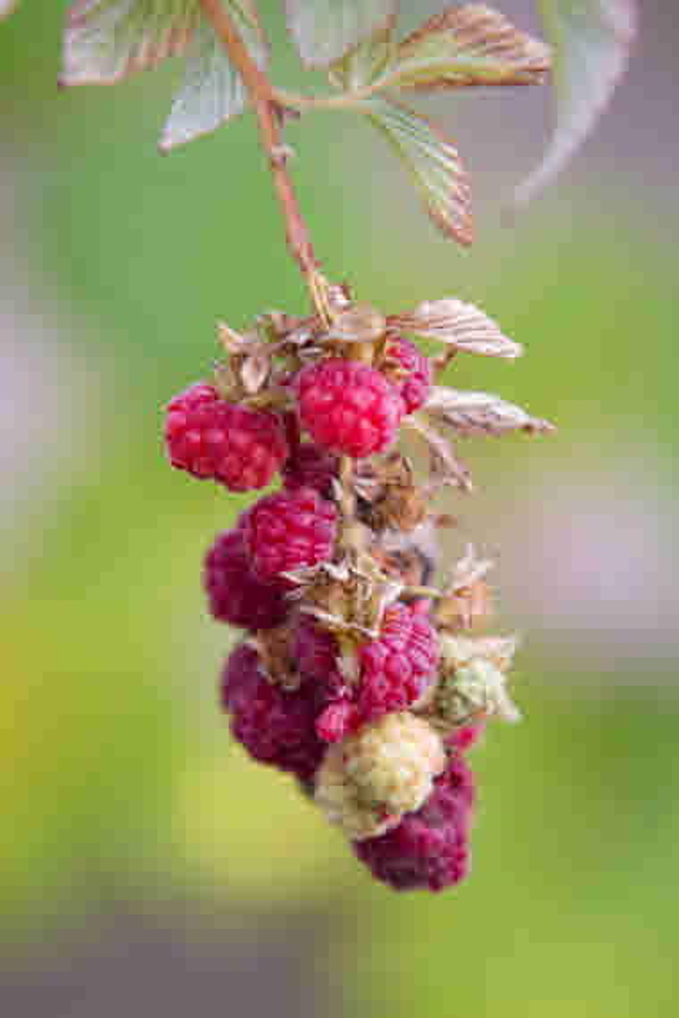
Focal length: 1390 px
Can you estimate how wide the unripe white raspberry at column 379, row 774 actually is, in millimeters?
15
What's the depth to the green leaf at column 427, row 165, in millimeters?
209
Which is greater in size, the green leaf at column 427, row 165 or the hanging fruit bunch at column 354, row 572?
hanging fruit bunch
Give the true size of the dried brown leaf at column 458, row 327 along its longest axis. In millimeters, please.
20
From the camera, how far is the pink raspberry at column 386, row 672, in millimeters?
209
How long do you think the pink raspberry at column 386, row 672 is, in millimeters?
23
